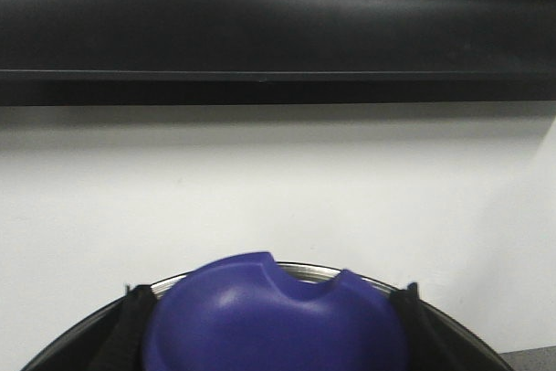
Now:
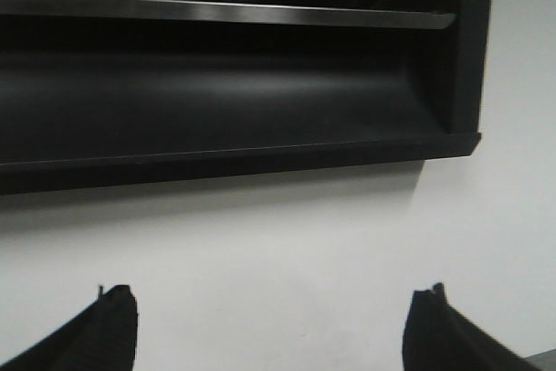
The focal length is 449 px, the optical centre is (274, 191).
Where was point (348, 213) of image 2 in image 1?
[464, 158]
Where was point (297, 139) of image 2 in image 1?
[429, 65]
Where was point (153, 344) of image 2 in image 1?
hidden
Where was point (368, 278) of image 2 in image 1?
[476, 231]
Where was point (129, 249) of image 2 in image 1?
[233, 177]
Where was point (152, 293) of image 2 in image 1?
[252, 224]
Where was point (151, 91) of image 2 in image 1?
[273, 3]
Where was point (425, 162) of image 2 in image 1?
out of view
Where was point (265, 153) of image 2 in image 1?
[393, 78]
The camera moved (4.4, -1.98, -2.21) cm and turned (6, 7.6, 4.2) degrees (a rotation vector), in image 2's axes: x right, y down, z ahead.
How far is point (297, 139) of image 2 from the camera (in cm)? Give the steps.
Same point in image 1: (429, 65)
Lens distortion: small
Corrected for the turn = (429, 65) rotated by (-6, -7.6, -4.2) degrees = (355, 110)
Disparity in x = 355 - 297 = 58 px
Pixels from centre = 355 - 274 = 81 px
Depth = (focal length · move right - pixels from centre · move ahead) / disparity = (449 · 4.4 - 81 · (-2.21)) / 58 = (1975.6 - (-179.01)) / 58 = 2154.61 / 58 = 37.1 cm
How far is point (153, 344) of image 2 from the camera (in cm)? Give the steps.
Same point in image 1: hidden, so can't triangulate
Estimated depth ≈ 43.3 cm
